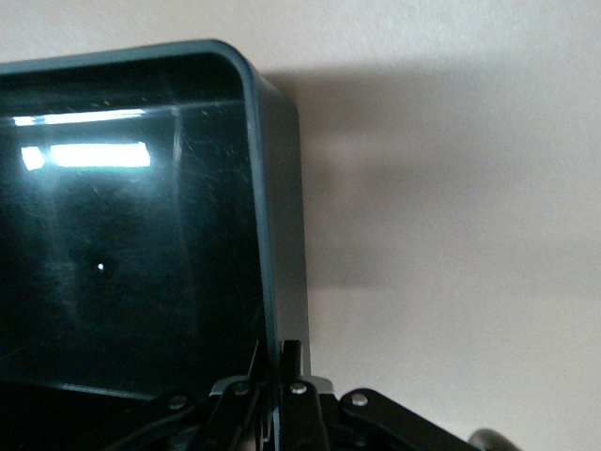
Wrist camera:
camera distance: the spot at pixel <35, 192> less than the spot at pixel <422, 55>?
No
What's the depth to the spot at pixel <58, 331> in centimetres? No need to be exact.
30 cm
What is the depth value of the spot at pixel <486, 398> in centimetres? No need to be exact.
26 cm
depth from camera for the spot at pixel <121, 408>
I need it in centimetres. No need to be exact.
28 cm
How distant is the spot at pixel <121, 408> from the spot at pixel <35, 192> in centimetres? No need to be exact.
18 cm
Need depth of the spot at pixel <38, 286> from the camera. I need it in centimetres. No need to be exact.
29 cm
